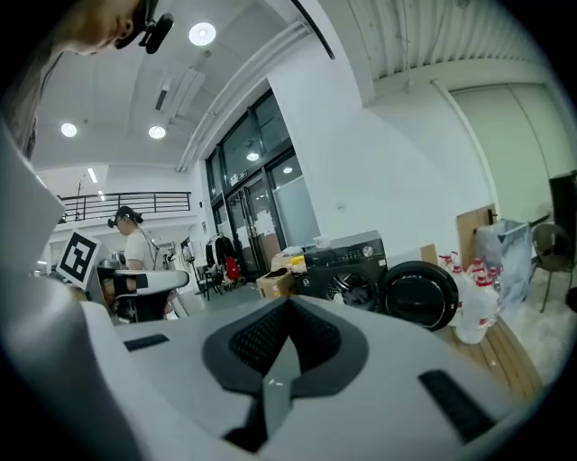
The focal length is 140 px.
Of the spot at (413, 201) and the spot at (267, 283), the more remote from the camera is the spot at (267, 283).
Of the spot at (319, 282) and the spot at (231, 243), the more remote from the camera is the spot at (231, 243).
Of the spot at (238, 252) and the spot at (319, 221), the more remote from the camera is the spot at (238, 252).
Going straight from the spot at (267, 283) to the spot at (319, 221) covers 1.13m.
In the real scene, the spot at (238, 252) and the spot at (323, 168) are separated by 2.92m, point to point.
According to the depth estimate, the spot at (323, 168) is 1.73m from the camera.
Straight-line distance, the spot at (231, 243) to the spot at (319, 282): 3.05m.
